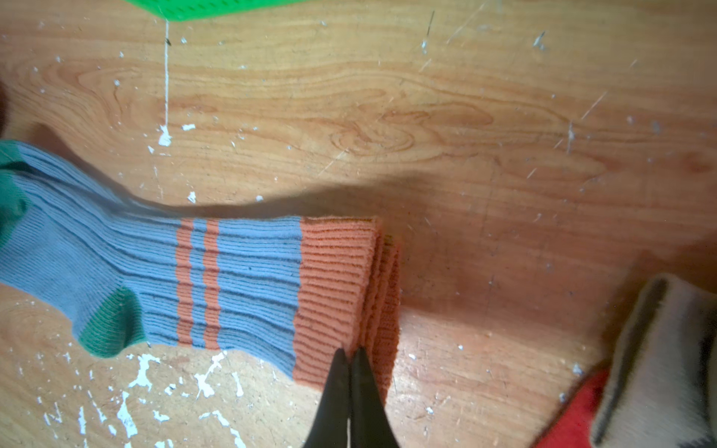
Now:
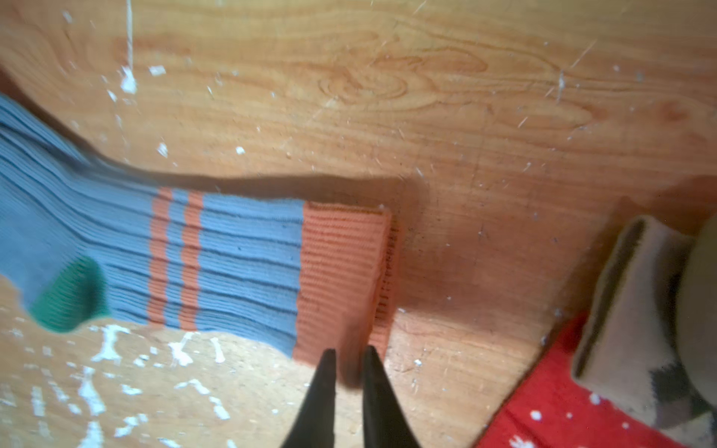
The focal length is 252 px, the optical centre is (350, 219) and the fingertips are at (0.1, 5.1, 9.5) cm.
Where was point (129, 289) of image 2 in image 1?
[160, 313]
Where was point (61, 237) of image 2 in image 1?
[103, 271]
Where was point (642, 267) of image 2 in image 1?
[666, 329]
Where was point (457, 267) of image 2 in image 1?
[468, 316]
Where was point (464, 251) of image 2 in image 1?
[475, 300]
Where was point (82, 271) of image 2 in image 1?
[120, 300]
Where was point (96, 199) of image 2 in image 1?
[130, 235]
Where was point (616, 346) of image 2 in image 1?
[640, 414]
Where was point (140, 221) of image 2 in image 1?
[167, 251]
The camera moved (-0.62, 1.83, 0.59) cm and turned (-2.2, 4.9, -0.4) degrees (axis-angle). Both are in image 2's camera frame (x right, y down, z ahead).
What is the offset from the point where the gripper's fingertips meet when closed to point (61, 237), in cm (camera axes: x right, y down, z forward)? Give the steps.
In image 1: (103, 271)
Lens distortion: small, but non-square pixels can throw off triangulation
Depth by eye ≈ 15.1 cm
Right of the camera = (x - centre x) * depth / focal length = (61 - 350) * 15.1 / 252 = -17.3 cm
Down from the camera = (y - centre y) * depth / focal length = (237 - 219) * 15.1 / 252 = 1.1 cm
From the fingertips = (right, down, depth) - fingertips = (-17.3, 1.1, 15.1) - (0.1, 5.1, 9.5) = (-17.4, -4.0, 5.6) cm
Is that point where the fingertips would close? no
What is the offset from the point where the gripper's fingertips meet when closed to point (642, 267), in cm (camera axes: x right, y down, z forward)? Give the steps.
In image 1: (666, 329)
Lens distortion: small, but non-square pixels can throw off triangulation
Depth by eye ≈ 10.3 cm
Right of the camera = (x - centre x) * depth / focal length = (642 - 350) * 10.3 / 252 = 11.9 cm
Down from the camera = (y - centre y) * depth / focal length = (267 - 219) * 10.3 / 252 = 2.0 cm
From the fingertips = (right, down, depth) - fingertips = (11.9, 2.0, 10.3) - (0.1, 5.1, 9.5) = (11.8, -3.1, 0.8) cm
Is that point where the fingertips would close? no
